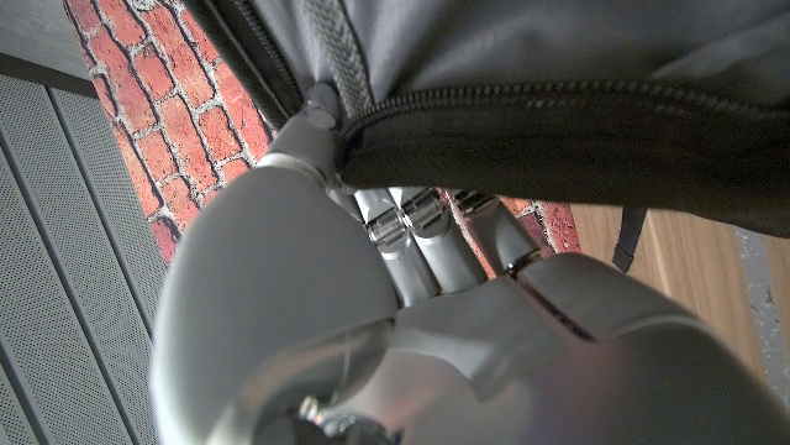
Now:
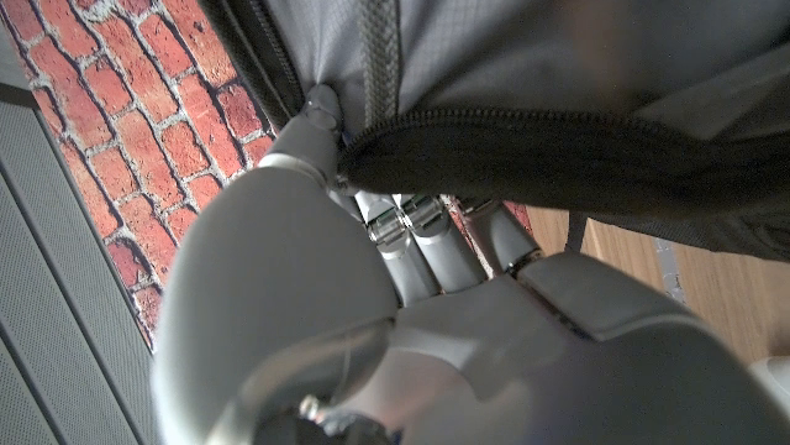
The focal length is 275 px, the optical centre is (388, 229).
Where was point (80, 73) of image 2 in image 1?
[131, 61]
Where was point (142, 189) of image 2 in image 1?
[181, 171]
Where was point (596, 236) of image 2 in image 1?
[656, 235]
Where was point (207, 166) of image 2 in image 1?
[239, 150]
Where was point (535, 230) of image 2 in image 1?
[580, 229]
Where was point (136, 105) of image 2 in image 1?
[177, 91]
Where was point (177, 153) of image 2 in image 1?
[212, 137]
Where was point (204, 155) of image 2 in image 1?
[236, 139]
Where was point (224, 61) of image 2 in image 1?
hidden
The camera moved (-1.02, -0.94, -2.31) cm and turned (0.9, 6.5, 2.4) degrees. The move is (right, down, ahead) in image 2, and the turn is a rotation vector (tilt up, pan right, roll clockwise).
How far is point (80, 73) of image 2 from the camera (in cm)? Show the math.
Match in image 1: (131, 61)
Lens distortion: small, but non-square pixels can throw off triangulation
Estimated depth ~ 50.6 cm
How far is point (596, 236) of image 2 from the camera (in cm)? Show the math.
Match in image 1: (656, 235)
Lens distortion: small
Corrected for the turn = (656, 235) rotated by (-0.9, -6.5, -2.4) degrees = (601, 229)
Parallax in y = 229 - 236 = -7 px, too small to triangulate
Estimated depth ~ 38.3 cm
